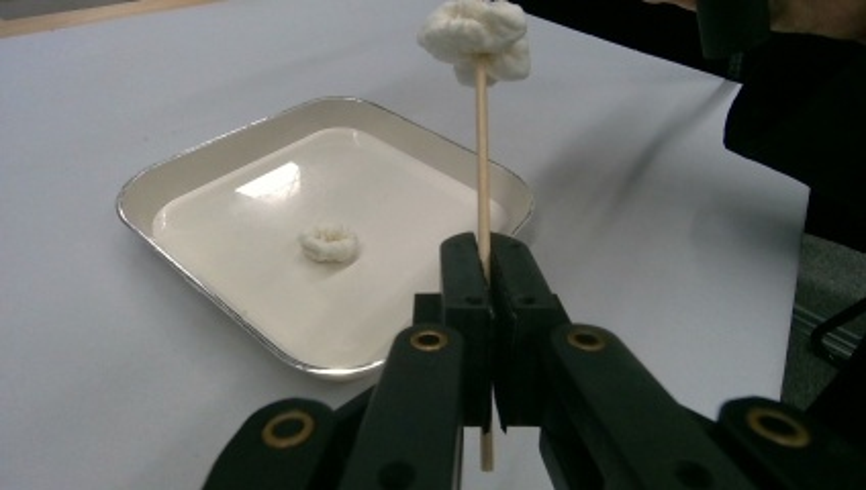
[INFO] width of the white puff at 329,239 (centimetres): 2.4
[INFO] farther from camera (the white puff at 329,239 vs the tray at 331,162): tray
